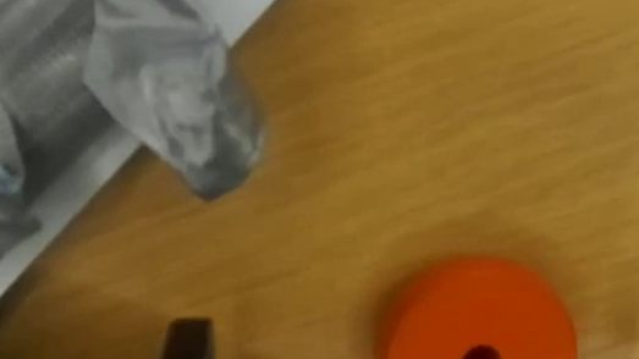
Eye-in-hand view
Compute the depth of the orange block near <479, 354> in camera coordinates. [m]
Approximately 0.167m.
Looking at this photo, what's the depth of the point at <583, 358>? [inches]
7.0in, roughly.
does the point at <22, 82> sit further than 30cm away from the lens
no
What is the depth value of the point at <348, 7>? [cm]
I'd estimate 15.6cm.
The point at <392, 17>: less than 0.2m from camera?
yes
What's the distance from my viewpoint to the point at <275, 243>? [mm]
That's 167mm.
